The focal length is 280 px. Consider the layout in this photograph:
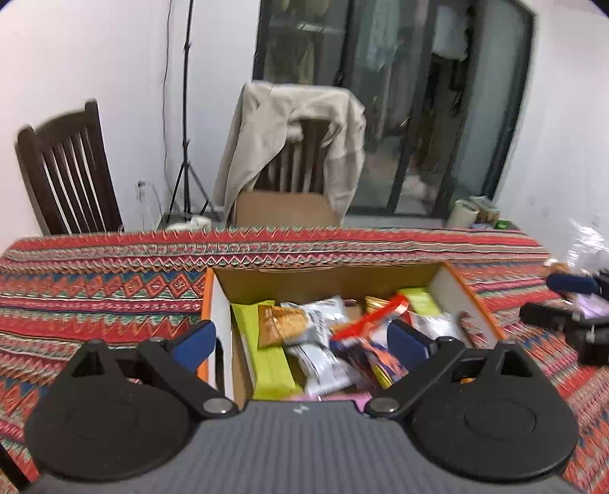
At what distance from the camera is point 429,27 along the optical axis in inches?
53.79

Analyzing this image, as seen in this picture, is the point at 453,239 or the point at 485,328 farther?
the point at 453,239

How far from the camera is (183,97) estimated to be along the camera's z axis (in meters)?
1.267

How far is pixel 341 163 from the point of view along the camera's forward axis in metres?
1.116

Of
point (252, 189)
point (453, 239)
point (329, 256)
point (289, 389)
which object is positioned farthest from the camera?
point (252, 189)

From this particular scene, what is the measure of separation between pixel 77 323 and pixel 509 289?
0.732 meters

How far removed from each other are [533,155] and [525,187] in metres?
0.323

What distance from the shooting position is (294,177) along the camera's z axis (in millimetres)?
1162

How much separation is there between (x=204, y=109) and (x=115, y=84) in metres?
0.661

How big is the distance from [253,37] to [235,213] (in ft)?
3.698

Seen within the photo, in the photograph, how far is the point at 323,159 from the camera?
1120 millimetres

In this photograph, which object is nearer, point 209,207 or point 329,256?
point 329,256

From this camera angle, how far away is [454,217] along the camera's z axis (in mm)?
2054

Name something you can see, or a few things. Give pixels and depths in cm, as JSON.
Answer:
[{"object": "cardboard box", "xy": [327, 277], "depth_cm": 35.3}]

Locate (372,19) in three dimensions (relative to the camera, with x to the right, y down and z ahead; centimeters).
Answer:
(48.6, -164.9, 144.9)

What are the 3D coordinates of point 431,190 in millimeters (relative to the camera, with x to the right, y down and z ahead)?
(1205, -594, 2422)

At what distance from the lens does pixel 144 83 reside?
3.217 feet

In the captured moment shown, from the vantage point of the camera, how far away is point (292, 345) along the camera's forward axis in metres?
0.294
